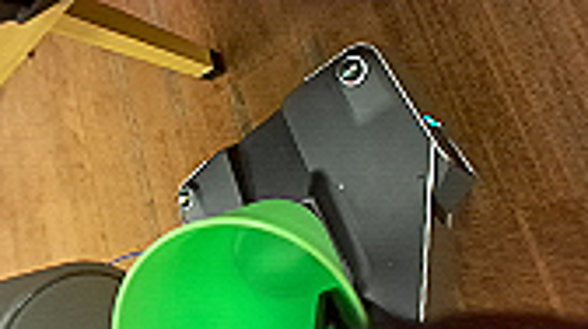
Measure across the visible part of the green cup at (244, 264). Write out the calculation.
Physical size ~ 9.0 cm
Opposite edges: (134, 264), (341, 264)
Size in the image = 341 - 134 = 207 px
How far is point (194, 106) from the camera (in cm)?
122.3
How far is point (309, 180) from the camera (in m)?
0.65
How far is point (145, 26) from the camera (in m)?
0.87
